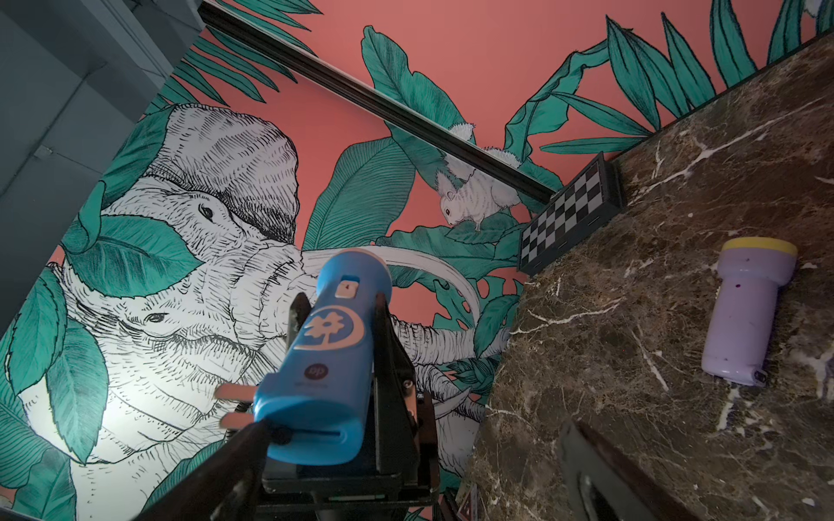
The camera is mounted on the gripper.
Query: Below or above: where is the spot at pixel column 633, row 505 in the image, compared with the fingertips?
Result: The spot at pixel column 633, row 505 appears below the fingertips in the image.
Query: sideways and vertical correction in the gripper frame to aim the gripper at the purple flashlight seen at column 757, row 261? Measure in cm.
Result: Move 30.2 centimetres to the right and 2.2 centimetres down.
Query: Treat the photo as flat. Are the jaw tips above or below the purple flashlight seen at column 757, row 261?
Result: The jaw tips appear below the purple flashlight seen at column 757, row 261 in the photo.
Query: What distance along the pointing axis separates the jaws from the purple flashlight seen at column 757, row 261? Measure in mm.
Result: Close to 173 millimetres.
